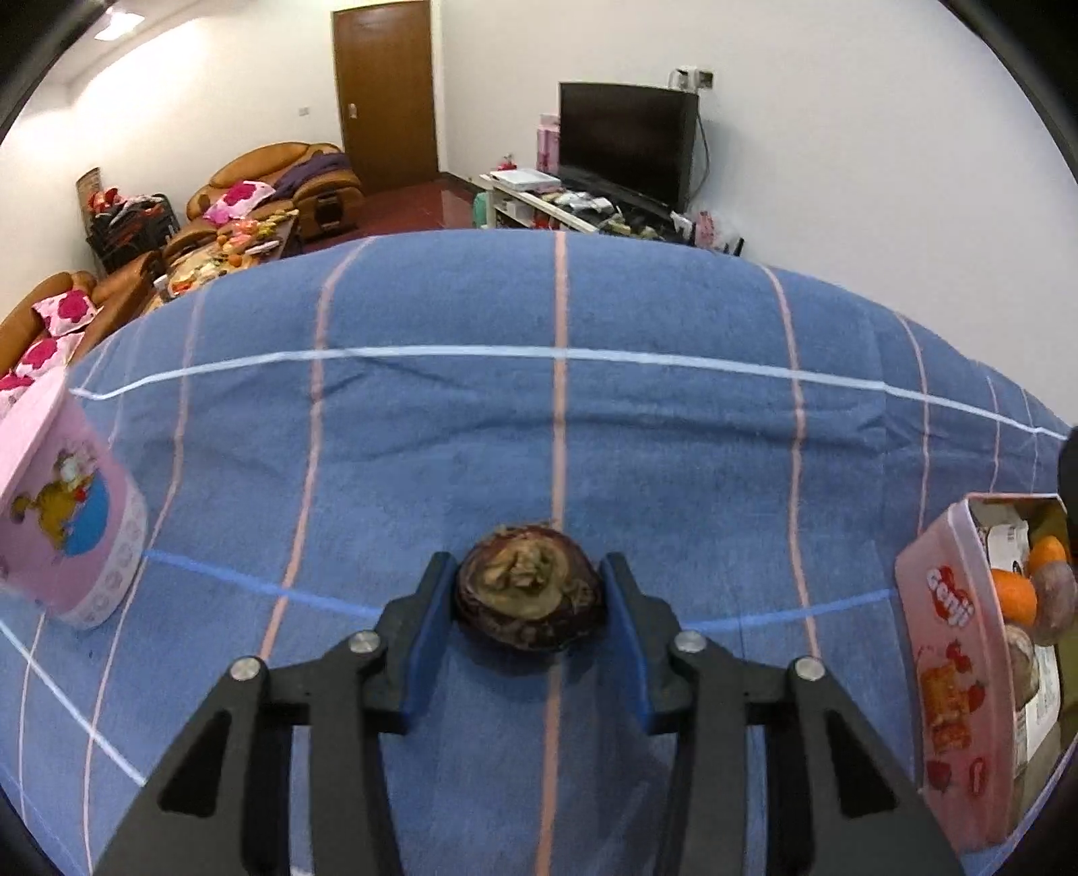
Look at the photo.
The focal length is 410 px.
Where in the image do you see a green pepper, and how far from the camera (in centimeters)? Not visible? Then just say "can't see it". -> can't see it
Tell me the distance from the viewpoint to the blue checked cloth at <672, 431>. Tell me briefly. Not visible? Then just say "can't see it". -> Roughly 13.3cm.
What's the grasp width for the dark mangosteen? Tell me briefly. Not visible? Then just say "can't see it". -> Looks like 3.9cm.
